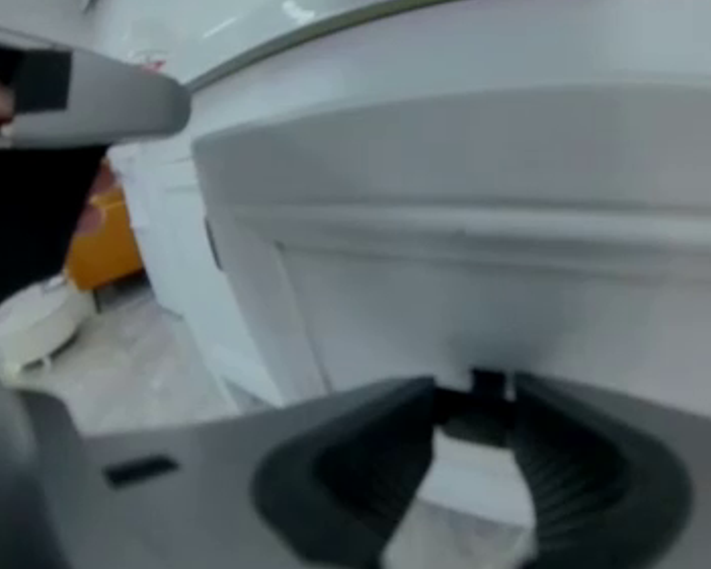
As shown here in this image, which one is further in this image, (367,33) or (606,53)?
(367,33)

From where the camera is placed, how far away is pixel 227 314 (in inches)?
24.17

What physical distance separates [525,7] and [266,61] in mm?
279

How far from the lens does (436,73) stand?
0.197m

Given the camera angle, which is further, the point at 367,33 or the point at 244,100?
the point at 244,100

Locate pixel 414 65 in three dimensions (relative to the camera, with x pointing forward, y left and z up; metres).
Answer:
(0.205, -0.035, 0.173)

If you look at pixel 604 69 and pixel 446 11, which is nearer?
pixel 604 69

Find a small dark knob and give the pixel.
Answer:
[485,389]

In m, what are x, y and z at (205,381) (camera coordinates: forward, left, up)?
(0.887, 0.425, -0.271)

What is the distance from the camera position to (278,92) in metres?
0.309

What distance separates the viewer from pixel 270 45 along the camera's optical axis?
0.897ft

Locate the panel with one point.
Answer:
[628,308]

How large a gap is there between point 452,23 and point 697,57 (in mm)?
180

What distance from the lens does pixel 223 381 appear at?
2.734ft

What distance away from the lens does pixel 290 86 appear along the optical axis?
0.967 ft

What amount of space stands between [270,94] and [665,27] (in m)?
0.374

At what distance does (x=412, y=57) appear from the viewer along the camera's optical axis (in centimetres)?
20.3

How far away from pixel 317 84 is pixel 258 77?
9.9 centimetres

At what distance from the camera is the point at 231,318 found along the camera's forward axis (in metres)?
0.608
